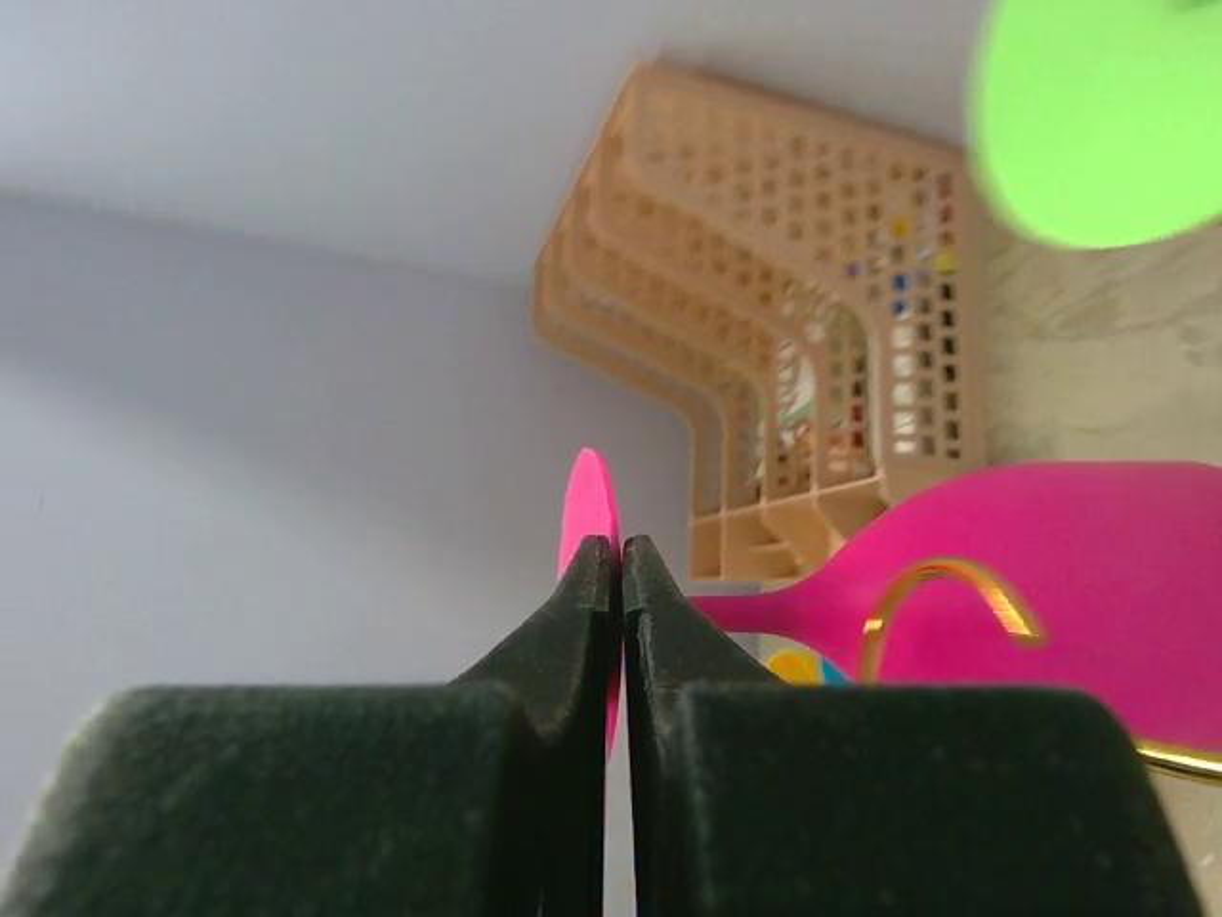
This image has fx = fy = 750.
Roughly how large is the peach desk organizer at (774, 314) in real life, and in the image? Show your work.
Actual size ~ 42.0 cm
Edges: (758, 90), (758, 579)
Size in the image = 579 - 90 = 489 px
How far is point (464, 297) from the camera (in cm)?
81.7
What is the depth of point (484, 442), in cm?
79.8
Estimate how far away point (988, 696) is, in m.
0.034
